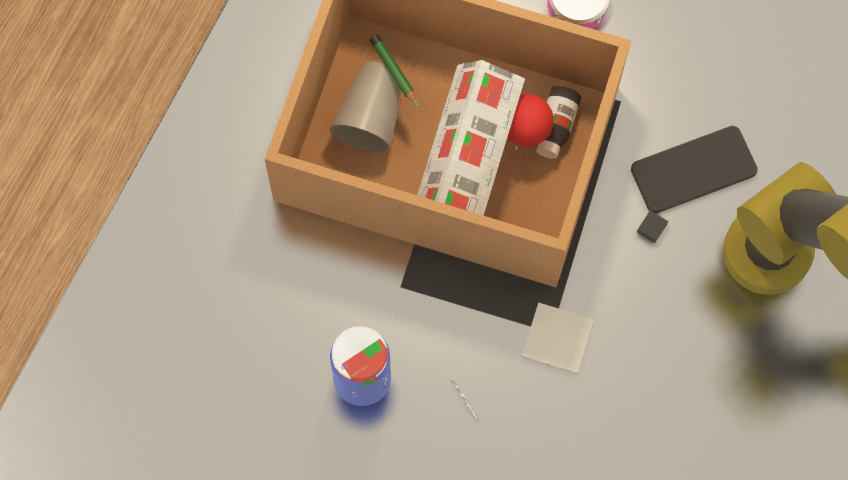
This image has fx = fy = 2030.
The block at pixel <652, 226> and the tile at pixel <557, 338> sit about 0.20 meters from each other.
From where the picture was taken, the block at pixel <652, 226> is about 2.72 meters away.
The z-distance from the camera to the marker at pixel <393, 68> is 2.70 meters.
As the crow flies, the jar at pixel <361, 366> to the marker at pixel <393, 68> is 0.43 meters.
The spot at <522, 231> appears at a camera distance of 2.55 meters.
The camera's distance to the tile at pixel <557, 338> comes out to 2.68 meters.
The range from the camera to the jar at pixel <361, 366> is 2.53 meters.
